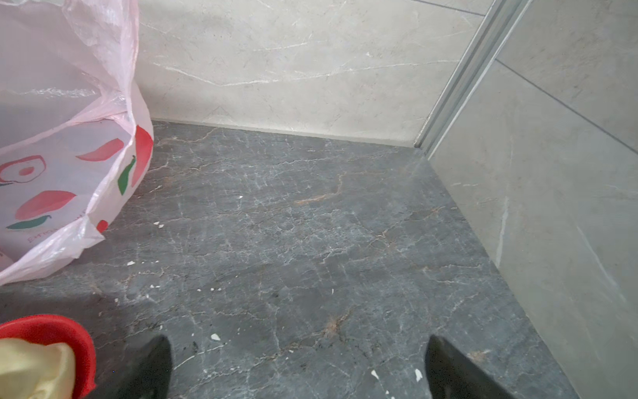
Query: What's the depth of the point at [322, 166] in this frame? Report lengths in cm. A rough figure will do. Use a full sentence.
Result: In camera coordinates, the point at [322, 166] has a depth of 46 cm.
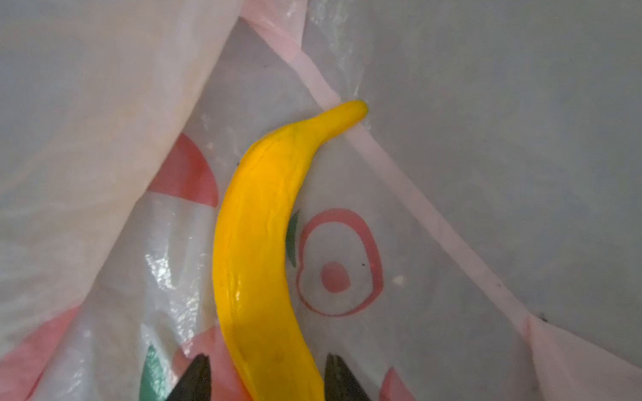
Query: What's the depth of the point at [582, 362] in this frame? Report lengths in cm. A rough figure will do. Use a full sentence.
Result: In camera coordinates, the point at [582, 362] has a depth of 20 cm.
